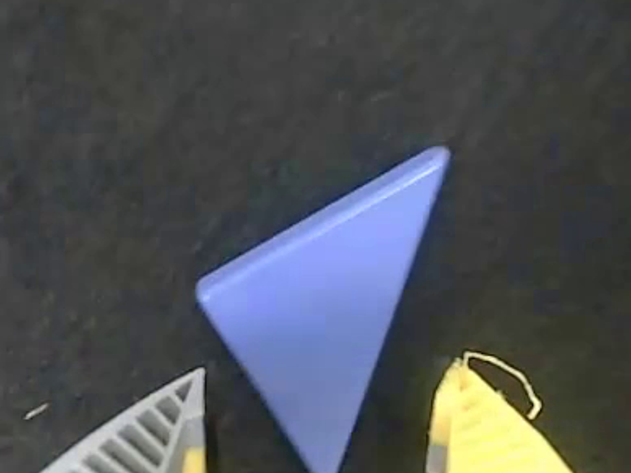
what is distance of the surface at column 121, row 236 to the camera approximately 13.1 centimeters
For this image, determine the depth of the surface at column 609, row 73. approximately 13.5 centimeters
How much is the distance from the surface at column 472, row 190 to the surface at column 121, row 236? approximately 6.4 centimeters
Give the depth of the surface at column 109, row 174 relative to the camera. approximately 12.9 centimeters
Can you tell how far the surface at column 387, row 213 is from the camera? approximately 13.1 centimeters
